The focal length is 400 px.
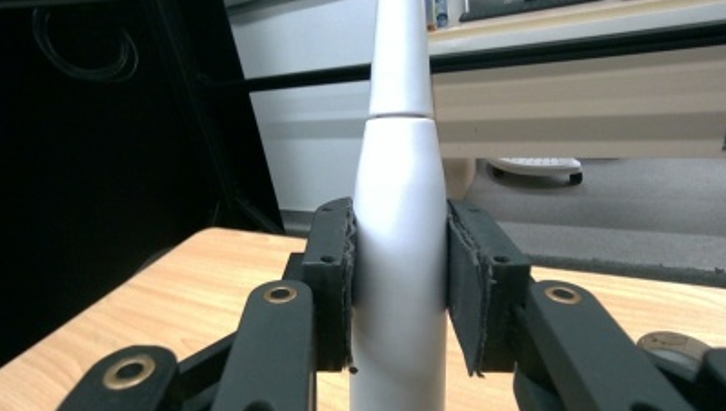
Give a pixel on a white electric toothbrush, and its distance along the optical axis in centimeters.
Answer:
(399, 226), 9.4 centimeters

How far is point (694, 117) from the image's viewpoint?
0.99 meters

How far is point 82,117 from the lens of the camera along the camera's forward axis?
117.6cm

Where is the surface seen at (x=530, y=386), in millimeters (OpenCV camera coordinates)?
(30, 32, 69)

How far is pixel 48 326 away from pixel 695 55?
6.071ft

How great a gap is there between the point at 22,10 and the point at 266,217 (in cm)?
91.8

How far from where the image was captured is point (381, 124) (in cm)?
10.0

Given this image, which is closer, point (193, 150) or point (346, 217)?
point (346, 217)

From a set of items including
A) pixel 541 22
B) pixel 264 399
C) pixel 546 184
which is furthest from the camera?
pixel 546 184

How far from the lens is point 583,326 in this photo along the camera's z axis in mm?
62

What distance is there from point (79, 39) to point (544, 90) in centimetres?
136.3

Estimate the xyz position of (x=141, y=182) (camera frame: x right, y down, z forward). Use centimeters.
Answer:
(-75.5, -7.8, 133.6)

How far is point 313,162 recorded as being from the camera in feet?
5.17

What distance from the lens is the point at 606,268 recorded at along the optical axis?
3.722 feet

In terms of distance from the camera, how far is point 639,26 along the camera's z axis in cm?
91.4

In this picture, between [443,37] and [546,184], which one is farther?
[546,184]

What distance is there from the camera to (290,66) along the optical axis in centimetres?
147.3

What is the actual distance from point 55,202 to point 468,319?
137.9 cm
